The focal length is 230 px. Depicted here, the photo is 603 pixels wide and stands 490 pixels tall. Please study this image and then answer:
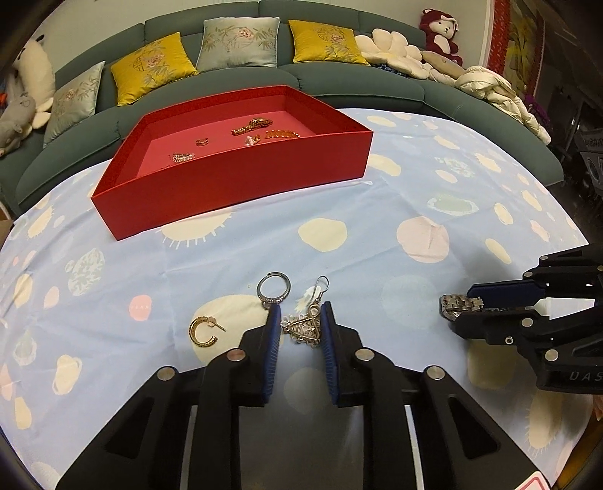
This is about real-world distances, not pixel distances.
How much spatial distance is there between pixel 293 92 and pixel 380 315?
0.335 metres

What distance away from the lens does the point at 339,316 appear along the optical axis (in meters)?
0.128

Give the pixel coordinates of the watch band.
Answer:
(456,305)

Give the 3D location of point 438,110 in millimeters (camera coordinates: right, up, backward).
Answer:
(660, 699, -840)

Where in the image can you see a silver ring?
[274, 288]

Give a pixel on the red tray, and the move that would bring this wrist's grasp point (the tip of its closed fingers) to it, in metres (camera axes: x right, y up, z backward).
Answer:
(241, 177), offset (-0.046, 0.092, -0.037)

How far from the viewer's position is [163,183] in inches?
5.58

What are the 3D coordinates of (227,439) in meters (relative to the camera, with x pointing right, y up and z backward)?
(-0.019, -0.046, -0.042)

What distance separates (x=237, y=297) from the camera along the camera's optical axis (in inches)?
5.22

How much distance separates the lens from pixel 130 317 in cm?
11.8

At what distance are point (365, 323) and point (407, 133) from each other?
0.329 meters

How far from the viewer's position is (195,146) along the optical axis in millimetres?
264

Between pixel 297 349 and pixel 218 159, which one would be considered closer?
pixel 297 349

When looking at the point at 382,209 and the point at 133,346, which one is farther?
the point at 382,209

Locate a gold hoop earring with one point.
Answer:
(202,332)

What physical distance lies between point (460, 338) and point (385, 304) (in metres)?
0.057

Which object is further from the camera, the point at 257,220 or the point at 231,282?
the point at 257,220

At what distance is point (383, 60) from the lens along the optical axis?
92.8 centimetres

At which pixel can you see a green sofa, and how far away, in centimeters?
[339,75], 76.7 centimeters

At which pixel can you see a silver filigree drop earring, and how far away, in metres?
[303,328], 0.120 metres

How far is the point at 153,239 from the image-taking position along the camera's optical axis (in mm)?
157

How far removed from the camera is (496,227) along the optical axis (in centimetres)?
18.3

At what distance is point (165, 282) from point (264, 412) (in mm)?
102
